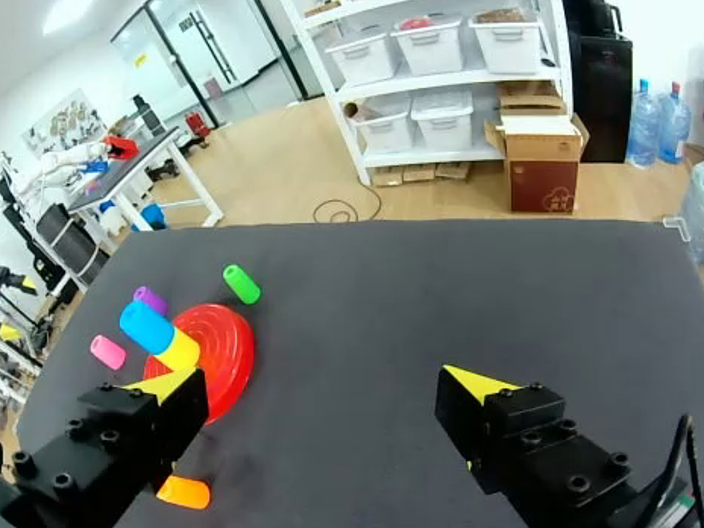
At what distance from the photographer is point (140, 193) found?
300.2cm

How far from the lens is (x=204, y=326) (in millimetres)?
379

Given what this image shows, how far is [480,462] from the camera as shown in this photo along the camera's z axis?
2.88 inches

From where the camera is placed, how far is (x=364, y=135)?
1.677 meters

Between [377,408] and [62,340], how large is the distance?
798 mm

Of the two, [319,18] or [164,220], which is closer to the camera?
[319,18]

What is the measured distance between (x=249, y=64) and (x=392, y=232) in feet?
14.675

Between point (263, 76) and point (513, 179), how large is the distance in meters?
3.755

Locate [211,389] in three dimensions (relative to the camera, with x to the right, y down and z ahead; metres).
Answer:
(-0.155, 0.141, 0.315)

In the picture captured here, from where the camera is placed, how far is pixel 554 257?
309 millimetres

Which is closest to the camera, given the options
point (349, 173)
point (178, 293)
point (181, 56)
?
point (178, 293)

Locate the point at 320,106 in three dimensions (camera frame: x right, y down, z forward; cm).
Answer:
(-31.2, -166.5, 310.6)

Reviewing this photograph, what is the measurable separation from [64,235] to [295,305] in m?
1.905

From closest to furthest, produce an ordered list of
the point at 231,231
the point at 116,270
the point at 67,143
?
1. the point at 231,231
2. the point at 116,270
3. the point at 67,143

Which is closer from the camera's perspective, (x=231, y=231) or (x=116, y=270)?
(x=231, y=231)

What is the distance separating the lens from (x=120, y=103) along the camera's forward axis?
3.442 meters

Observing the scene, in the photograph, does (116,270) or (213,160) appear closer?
(116,270)

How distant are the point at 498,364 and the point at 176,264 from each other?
0.561 metres

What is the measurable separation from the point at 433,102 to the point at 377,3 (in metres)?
0.617

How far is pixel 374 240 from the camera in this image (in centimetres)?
41.9

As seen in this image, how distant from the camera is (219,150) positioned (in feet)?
10.906

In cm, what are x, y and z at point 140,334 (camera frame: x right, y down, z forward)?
(-22.6, 7.7, 28.6)

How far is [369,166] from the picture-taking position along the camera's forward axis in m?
1.766
